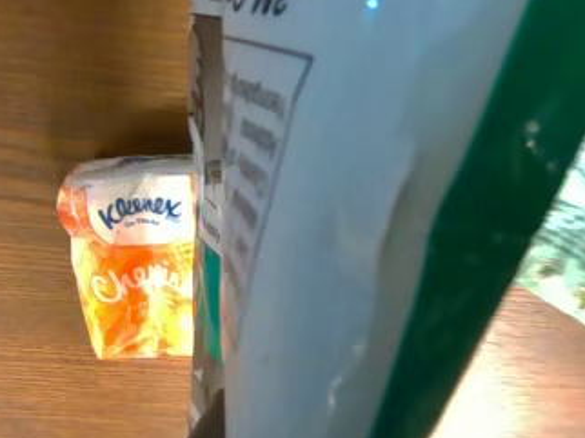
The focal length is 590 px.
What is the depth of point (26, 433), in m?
0.265
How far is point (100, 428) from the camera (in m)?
0.266
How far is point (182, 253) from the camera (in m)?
0.205
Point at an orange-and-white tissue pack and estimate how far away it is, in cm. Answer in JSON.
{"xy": [126, 195], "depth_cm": 19.7}
